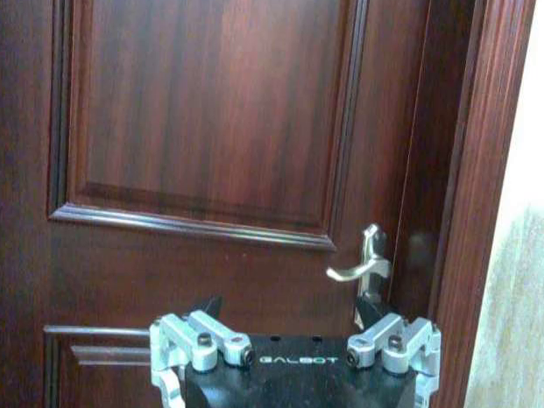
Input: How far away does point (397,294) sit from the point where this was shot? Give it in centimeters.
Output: 50.3
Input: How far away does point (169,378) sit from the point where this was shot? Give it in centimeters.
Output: 14.8
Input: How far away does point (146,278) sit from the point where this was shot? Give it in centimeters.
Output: 44.8
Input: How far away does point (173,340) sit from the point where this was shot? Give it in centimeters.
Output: 14.0
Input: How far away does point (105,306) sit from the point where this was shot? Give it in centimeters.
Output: 44.0
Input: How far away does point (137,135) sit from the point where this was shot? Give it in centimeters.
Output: 42.8
